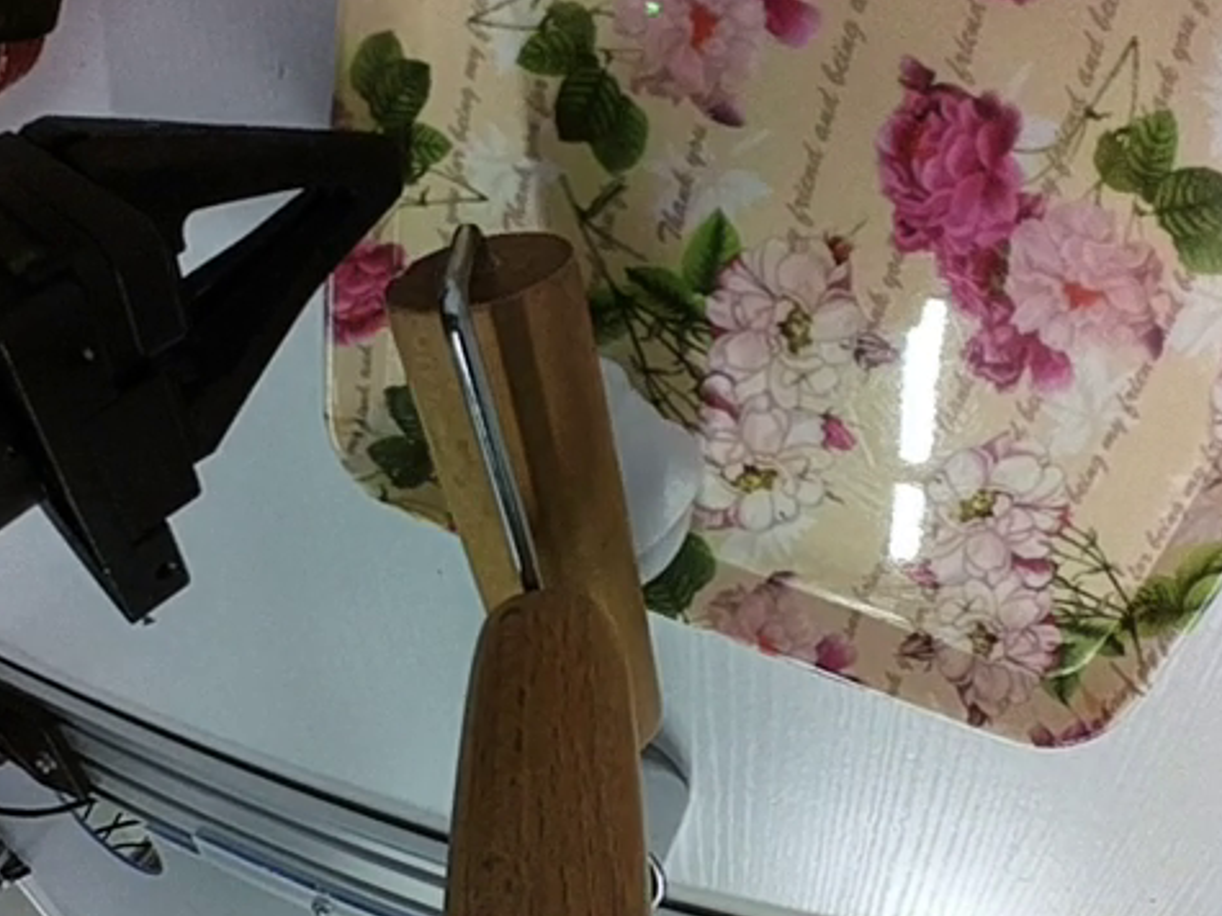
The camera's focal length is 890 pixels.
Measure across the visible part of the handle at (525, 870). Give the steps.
Physical size ≈ 2.2 cm
Opposite edges: (451, 870), (644, 870)
Size in pixels = 644 − 451 = 193 px
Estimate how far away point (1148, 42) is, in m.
0.12
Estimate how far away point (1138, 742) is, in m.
0.20
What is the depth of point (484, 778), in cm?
10.4
